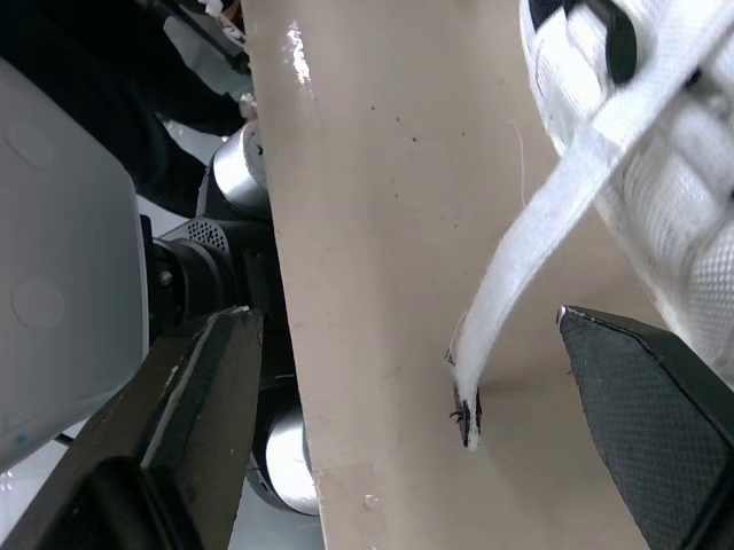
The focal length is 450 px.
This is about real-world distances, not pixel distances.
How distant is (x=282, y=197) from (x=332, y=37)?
2.71 inches

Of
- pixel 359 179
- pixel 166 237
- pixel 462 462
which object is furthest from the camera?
pixel 166 237

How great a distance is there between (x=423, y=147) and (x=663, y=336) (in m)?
0.099

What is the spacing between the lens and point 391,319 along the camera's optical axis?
0.142m

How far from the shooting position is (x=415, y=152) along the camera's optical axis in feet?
0.499

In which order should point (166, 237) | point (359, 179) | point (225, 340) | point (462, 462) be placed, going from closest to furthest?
1. point (225, 340)
2. point (462, 462)
3. point (359, 179)
4. point (166, 237)

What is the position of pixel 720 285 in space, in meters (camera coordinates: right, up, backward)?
(0.072, -0.001, -0.089)

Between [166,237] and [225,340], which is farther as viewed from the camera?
[166,237]

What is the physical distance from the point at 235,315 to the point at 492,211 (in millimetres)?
85

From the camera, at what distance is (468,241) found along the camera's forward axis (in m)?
0.136

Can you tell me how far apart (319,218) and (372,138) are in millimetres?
35

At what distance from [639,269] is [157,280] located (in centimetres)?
23.9

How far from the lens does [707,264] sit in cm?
9.0

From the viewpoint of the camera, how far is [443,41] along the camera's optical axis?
0.511 feet

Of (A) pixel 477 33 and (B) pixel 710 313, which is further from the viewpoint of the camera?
(A) pixel 477 33

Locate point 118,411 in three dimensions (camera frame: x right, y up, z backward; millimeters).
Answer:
(-33, -18, -61)

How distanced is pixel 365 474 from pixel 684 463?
9.2 centimetres

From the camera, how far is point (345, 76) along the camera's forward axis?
0.568 feet

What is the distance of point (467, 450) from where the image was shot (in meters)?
0.121

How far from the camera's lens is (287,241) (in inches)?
6.71

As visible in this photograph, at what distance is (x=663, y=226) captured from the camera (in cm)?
9.7

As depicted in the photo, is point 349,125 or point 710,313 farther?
point 349,125

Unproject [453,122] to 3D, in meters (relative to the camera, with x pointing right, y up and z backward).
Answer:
(0.029, 0.052, -0.148)
